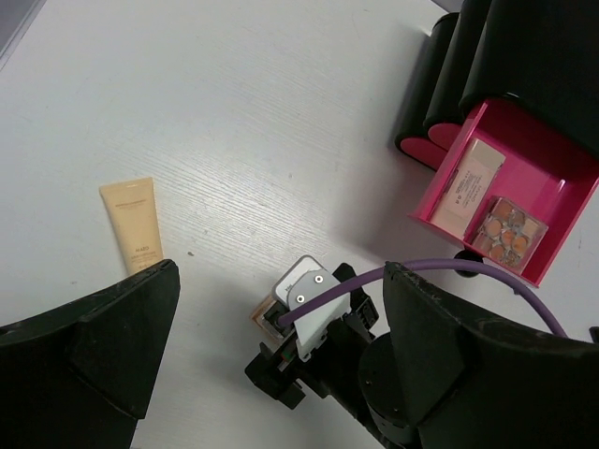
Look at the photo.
Compare the depth of pixel (82, 423) and pixel (428, 75); which is closer to the camera?
=> Pixel (82, 423), I think.
Going by depth from the camera, is pixel (171, 253) the nearer one relative to pixel (366, 121)? Yes or no?
=> Yes.
At what distance from the camera does pixel (263, 65) appear?
=> That's 46.1 centimetres.
From the camera's point of view, is pixel (62, 39) more than 20 centimetres away? Yes or no?
=> Yes.
Report the depth value at pixel (208, 202).
=> Roughly 42.6 centimetres.
Taking depth into account, what's the distance between pixel (263, 65) and pixel (428, 75)?
=> About 21.6 centimetres.
